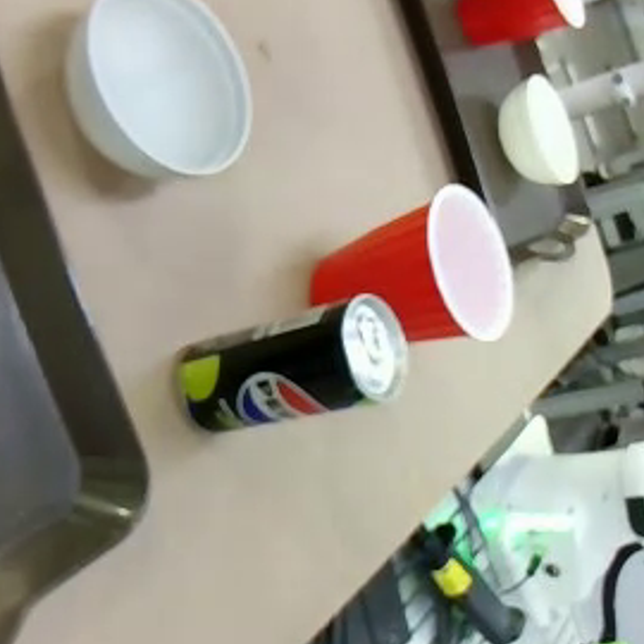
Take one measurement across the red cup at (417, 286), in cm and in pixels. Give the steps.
True size ~ 8.2 cm
Edges: (383, 228), (447, 337)
Size in the image = sqrt((447 - 383)**2 + (337 - 228)**2) = 126 px
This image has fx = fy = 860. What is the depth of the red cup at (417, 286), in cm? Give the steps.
Depth = focal length * true size / size in the image = 860 * 8.2 / 126 = 56.0 cm
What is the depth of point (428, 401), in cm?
72.8
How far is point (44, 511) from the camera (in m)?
0.400
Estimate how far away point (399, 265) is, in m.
0.537
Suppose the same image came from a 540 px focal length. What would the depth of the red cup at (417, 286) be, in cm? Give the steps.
Depth = focal length * true size / size in the image = 540 * 8.2 / 126 = 35.1 cm
